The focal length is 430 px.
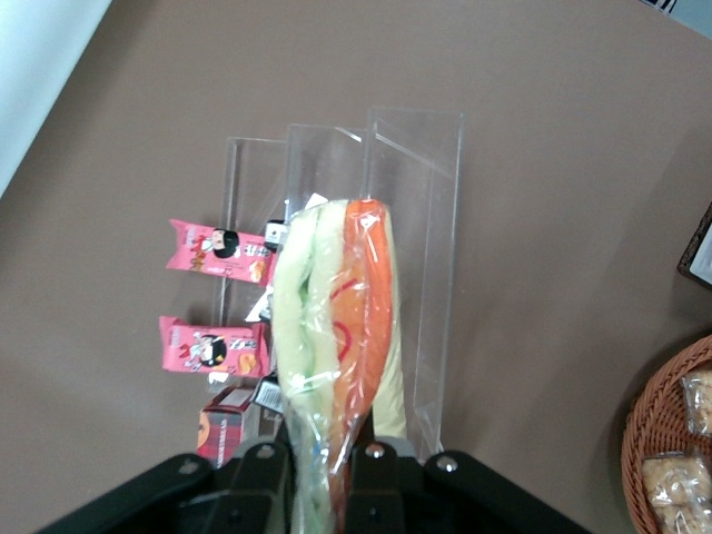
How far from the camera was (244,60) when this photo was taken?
0.51 m

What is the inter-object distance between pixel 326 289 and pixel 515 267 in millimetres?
389

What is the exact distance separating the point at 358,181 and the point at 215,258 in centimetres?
18.4

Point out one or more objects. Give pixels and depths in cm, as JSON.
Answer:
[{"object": "stand", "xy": [417, 256], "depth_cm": 49.9}, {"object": "sandwich", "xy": [339, 323], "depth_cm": 14.7}]

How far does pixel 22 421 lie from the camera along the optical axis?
51.7cm

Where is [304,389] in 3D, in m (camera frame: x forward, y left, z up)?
(0.136, 0.018, -0.039)

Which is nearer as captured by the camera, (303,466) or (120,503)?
(120,503)

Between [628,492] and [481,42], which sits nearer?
[628,492]

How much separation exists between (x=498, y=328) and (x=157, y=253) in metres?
0.41

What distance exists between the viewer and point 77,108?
0.52 meters

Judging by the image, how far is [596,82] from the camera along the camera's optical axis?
49.1 cm

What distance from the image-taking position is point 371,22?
19.79 inches

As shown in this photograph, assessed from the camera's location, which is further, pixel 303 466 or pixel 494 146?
pixel 494 146

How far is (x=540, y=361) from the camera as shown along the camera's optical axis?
0.49 metres

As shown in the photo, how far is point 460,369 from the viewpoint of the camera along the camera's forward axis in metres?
0.50

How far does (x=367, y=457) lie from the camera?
0.349 feet

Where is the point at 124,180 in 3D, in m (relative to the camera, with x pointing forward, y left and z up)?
(0.514, 0.286, 0.105)

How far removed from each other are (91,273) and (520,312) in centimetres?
51.2
